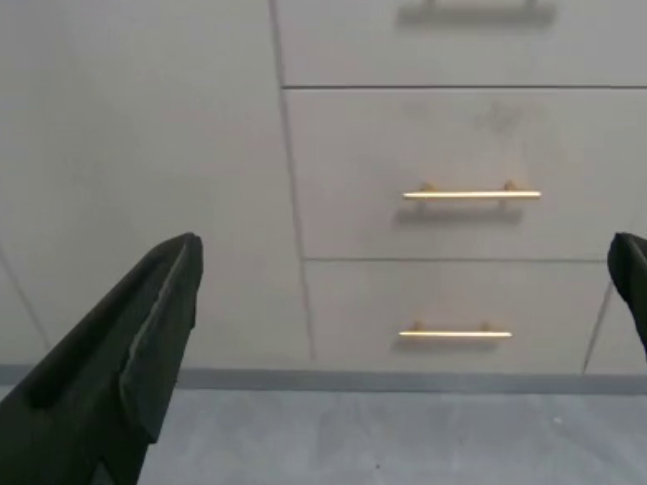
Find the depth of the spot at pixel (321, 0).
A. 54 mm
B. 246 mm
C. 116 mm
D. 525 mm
D. 525 mm
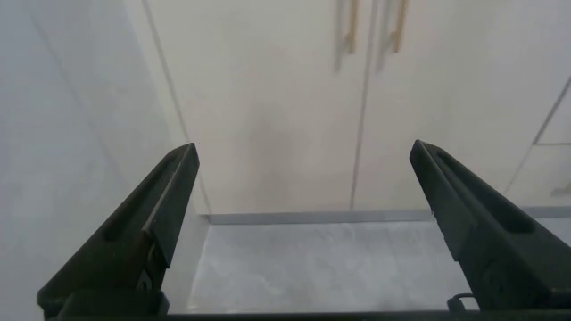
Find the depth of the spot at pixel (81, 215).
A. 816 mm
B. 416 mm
B. 416 mm
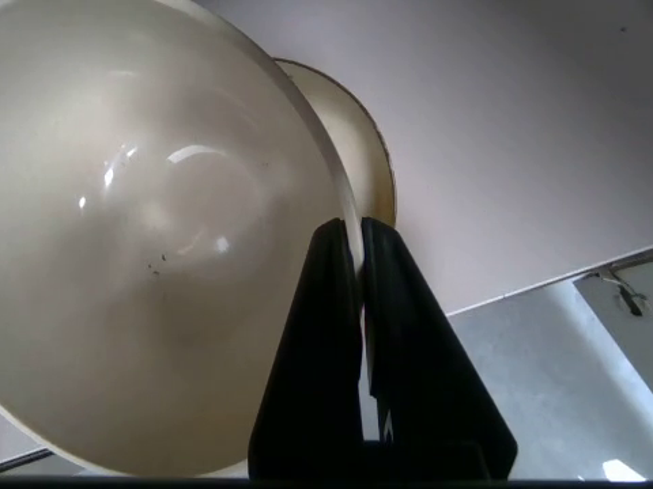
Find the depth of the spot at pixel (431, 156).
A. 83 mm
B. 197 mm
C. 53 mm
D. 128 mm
B. 197 mm
